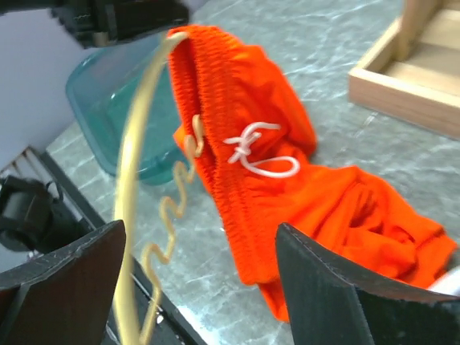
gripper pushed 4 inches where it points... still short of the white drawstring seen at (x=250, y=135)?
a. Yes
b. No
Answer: a.
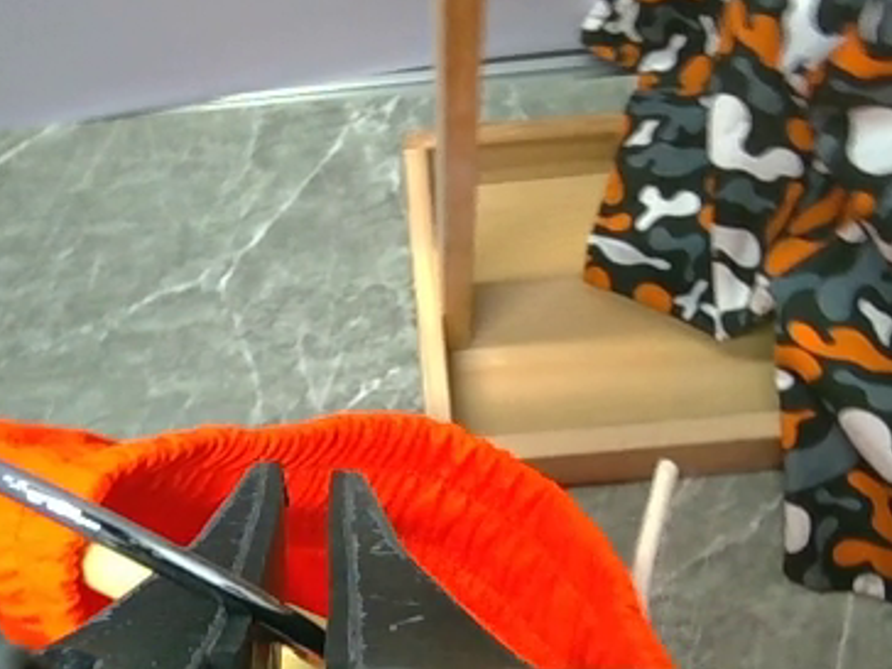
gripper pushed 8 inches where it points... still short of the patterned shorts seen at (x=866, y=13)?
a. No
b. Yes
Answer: b.
